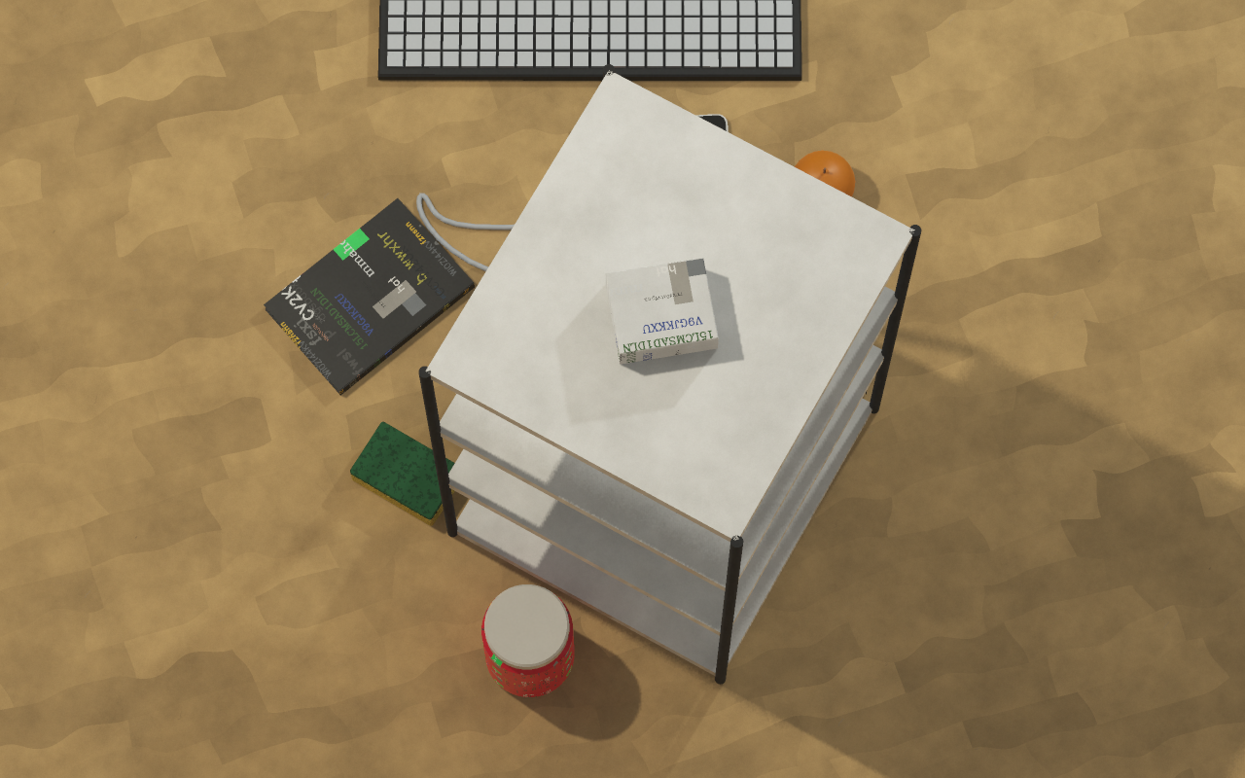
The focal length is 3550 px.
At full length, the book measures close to 0.18m.
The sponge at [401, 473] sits 3.49m from the camera.
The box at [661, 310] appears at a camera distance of 2.99m.
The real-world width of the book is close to 0.12m.
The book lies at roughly 3.56m from the camera.
